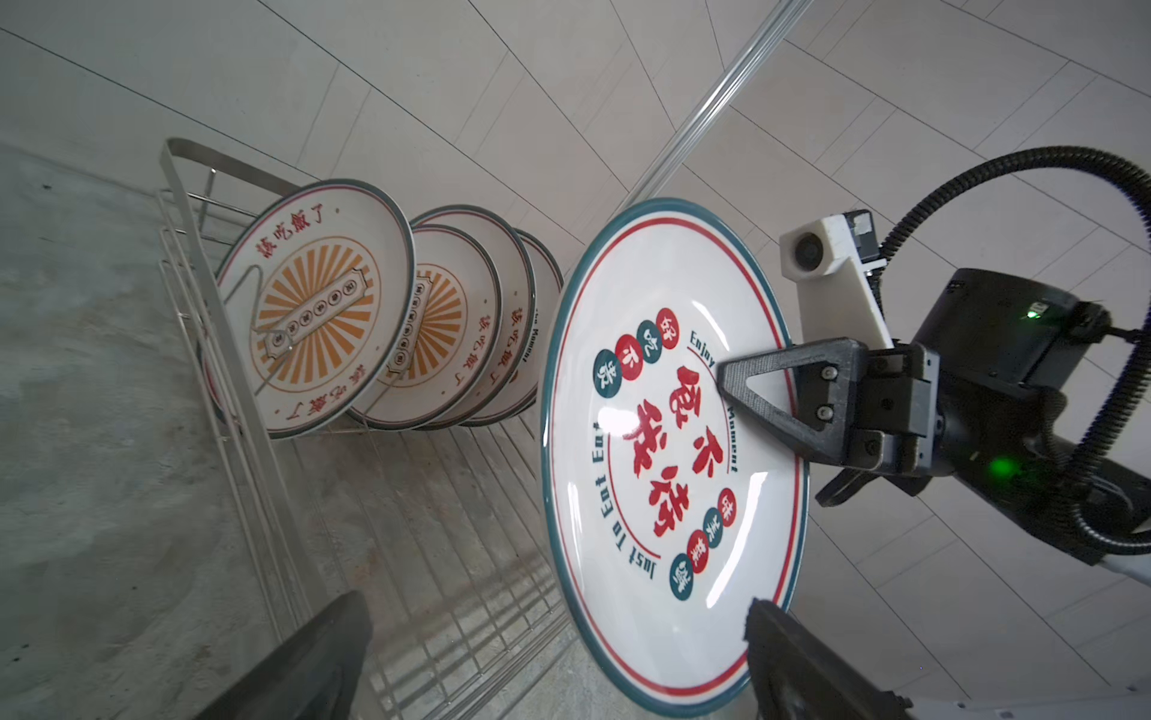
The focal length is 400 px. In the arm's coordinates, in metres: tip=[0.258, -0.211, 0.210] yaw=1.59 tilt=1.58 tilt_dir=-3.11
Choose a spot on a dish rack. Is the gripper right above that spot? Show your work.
Dish rack: pixel (401, 516)
Going straight down, the gripper lands: below the picture
Offset right in the picture: about -0.002 m
Offset up in the picture: about 0.199 m
Picture right, in the arm's axes = (cos(yaw), sin(yaw)) = (cos(1.59), sin(1.59)) = (-0.019, 1.000)
Picture up, in the arm's axes = (-sin(yaw), cos(yaw)) = (-1.000, -0.019)
Move = offset right * picture right + offset up * picture up = -0.002 * (-0.019, 1.000) + 0.199 * (-1.000, -0.019) = (-0.199, -0.006) m
Goal = tip + move = (0.258, -0.211) + (-0.199, -0.006) = (0.059, -0.217) m
Distance to move = sqrt((-0.199)^2 + (-0.006)^2) = 0.199 m
Lined up (within 0.02 m)? 0.199 >= 0.02, so no
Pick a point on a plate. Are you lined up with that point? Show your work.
Plate: pixel (429, 373)
Going straight down, the gripper lands: below the picture
Offset right in the picture: about -0.047 m
Offset up in the picture: about 0.258 m
Picture right, in the arm's axes = (cos(yaw), sin(yaw)) = (cos(1.59), sin(1.59)) = (-0.019, 1.000)
Picture up, in the arm's axes = (-sin(yaw), cos(yaw)) = (-1.000, -0.019)
Move = offset right * picture right + offset up * picture up = -0.047 * (-0.019, 1.000) + 0.258 * (-1.000, -0.019) = (-0.257, -0.052) m
Goal = tip + move = (0.258, -0.211) + (-0.257, -0.052) = (0.001, -0.263) m
Distance to move = sqrt((-0.257)^2 + (-0.052)^2) = 0.262 m
Lined up (within 0.02 m)? 0.262 >= 0.02, so no
